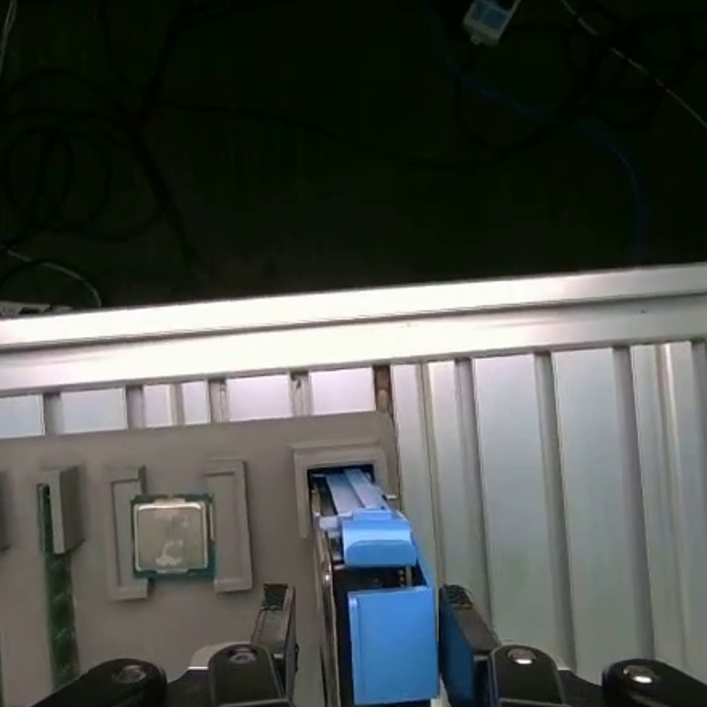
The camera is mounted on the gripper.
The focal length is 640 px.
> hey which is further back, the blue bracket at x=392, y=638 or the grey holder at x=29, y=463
the grey holder
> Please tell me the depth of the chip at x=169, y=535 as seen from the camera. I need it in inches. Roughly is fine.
11 inches
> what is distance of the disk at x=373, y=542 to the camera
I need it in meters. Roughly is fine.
0.14 meters
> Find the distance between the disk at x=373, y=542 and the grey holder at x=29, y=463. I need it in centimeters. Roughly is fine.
21 centimeters
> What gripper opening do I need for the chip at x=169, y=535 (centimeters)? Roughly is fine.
4 centimeters
